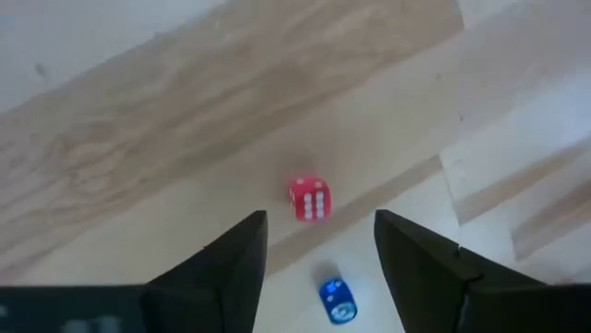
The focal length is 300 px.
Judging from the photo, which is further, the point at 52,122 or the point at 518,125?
the point at 518,125

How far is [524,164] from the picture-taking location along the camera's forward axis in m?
0.145

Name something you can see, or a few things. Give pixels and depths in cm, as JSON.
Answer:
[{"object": "small blue die", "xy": [336, 299], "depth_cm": 13.4}, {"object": "small red die", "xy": [309, 200], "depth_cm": 11.3}]

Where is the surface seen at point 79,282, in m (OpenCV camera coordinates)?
(-0.086, 0.045, 0.117)

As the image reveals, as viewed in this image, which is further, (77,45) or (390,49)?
(390,49)

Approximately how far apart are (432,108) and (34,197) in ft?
0.509

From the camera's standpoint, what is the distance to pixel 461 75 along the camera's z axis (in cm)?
12.4

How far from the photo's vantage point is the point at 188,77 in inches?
4.05

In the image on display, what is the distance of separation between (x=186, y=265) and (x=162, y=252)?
64 millimetres

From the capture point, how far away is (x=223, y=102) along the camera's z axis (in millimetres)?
108

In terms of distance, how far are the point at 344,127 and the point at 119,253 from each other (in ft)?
0.336

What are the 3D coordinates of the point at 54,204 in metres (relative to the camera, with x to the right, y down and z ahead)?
(-0.087, 0.013, 0.106)

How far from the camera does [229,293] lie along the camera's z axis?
0.063m

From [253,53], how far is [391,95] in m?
0.057

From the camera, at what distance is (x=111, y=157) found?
105 mm

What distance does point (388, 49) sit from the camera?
0.114 meters

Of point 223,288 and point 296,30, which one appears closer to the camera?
point 223,288

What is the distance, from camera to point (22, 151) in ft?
0.325
